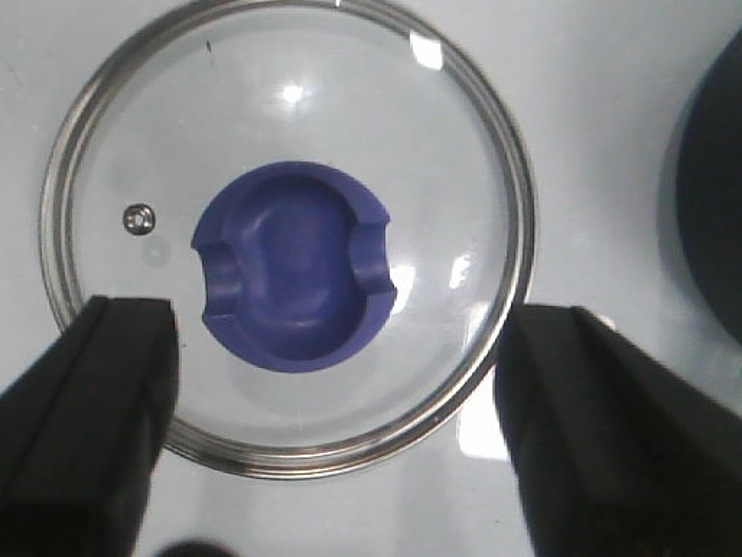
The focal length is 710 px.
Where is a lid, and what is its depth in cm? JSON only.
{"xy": [380, 247], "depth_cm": 20.5}
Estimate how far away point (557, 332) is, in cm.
10.3
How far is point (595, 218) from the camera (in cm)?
26.4
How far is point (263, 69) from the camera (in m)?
0.251
